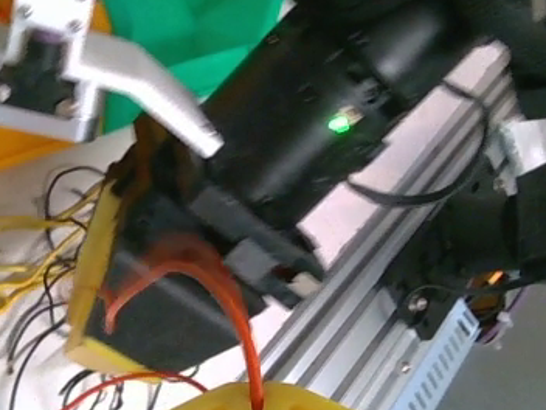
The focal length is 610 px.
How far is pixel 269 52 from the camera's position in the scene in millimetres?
204

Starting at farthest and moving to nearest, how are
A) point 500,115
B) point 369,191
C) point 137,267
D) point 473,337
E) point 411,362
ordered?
1. point 500,115
2. point 473,337
3. point 411,362
4. point 369,191
5. point 137,267

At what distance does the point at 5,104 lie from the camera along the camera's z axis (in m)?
0.174

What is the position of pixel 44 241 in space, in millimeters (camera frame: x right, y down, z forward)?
(-120, 19, 316)

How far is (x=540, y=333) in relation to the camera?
2.052ft

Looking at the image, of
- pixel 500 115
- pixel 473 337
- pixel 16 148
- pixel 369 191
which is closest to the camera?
pixel 16 148

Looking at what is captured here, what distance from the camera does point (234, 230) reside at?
18.1cm

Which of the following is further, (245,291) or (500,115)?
(500,115)

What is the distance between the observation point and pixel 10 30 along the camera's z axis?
0.537ft

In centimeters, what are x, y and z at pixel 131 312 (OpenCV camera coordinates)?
(-4.6, 3.5, 19.8)

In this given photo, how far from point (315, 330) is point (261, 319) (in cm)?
5.2

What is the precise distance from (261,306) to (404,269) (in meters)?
0.304

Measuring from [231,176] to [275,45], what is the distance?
0.047 metres

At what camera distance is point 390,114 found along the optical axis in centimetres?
20.1

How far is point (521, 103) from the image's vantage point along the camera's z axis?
0.181m

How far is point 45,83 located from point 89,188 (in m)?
0.169

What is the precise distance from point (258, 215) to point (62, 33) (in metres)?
0.081

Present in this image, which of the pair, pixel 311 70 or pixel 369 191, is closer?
pixel 311 70

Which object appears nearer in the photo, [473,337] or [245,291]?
[245,291]

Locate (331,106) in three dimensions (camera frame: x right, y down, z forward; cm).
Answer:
(1.8, -3.1, 19.4)

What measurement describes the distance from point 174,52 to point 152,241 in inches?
8.52

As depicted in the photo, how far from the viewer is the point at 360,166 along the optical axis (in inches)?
8.46

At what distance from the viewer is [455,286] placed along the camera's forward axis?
520 millimetres
